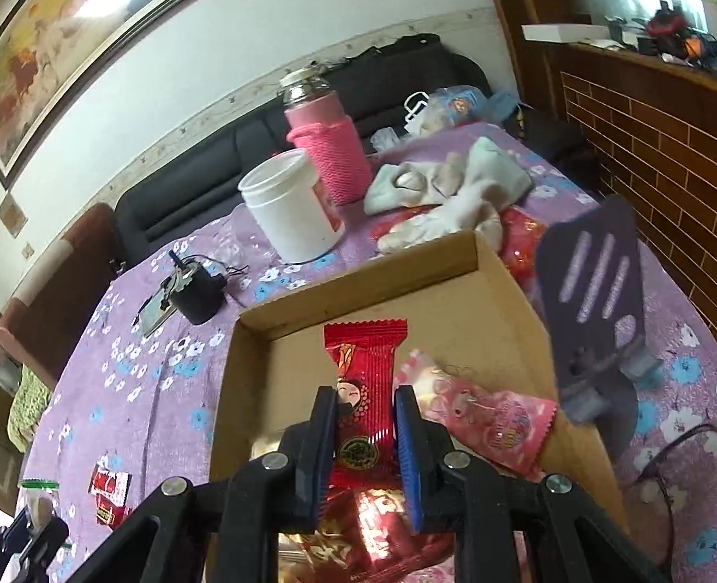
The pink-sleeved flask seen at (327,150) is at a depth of 0.38 m.
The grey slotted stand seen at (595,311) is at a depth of 0.11 m.
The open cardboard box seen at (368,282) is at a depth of 0.26 m.
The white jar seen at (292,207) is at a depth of 0.33 m.
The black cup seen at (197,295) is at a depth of 0.36 m.
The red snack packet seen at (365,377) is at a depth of 0.12 m.
